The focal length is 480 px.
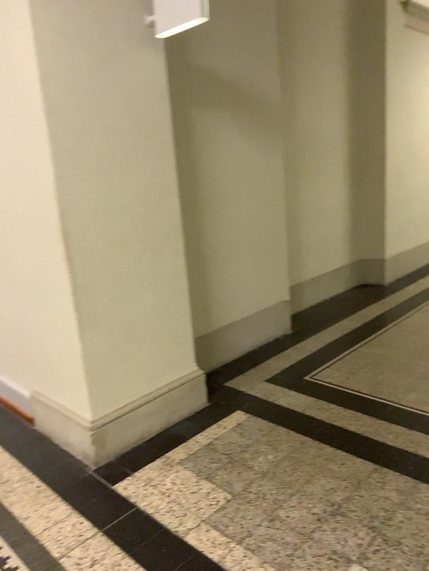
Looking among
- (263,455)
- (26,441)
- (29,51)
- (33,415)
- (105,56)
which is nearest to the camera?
(29,51)

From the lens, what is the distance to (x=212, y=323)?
11.7 ft

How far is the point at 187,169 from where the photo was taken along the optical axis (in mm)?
3246

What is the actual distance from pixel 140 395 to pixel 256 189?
74.3 inches

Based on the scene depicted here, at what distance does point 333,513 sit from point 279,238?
238cm

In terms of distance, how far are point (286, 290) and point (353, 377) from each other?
46.9 inches

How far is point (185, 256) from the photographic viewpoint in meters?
3.32

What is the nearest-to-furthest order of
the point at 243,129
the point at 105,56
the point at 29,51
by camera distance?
the point at 29,51
the point at 105,56
the point at 243,129

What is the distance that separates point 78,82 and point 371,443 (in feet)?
7.62

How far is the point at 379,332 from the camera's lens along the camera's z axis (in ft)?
13.5

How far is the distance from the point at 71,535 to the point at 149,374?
949mm

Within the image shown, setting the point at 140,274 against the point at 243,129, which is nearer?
the point at 140,274

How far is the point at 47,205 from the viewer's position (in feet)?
7.50

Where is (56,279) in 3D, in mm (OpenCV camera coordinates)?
(-804, -25, 2398)

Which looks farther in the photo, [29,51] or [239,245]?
[239,245]

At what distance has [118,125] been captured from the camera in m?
2.43

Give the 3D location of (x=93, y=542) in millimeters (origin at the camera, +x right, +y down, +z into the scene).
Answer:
(-507, 1079, 1984)

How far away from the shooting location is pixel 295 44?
4320mm

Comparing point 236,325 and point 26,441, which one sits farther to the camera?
point 236,325

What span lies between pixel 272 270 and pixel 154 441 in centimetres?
186

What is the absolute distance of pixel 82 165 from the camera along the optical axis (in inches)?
91.0

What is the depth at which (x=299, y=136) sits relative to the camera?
4.53m

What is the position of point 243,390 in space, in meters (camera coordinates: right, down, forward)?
(0.19, 0.73, 3.24)
